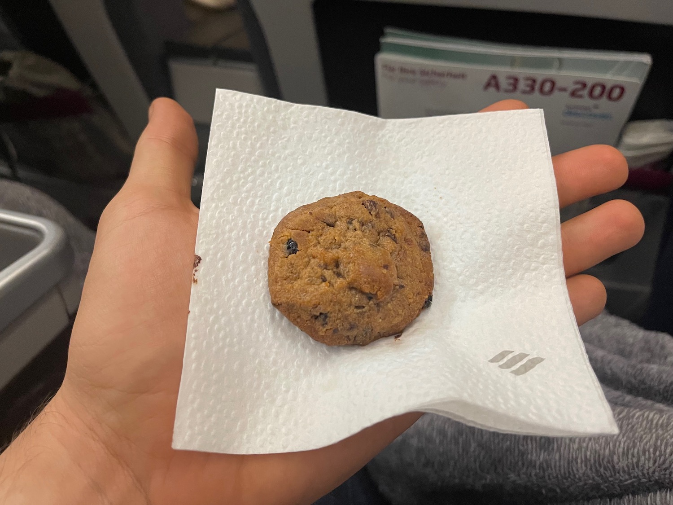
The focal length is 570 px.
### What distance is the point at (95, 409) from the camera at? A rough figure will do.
Approximately 18cm

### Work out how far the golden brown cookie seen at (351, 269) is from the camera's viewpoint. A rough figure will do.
Approximately 18cm

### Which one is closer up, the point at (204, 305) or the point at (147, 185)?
The point at (204, 305)

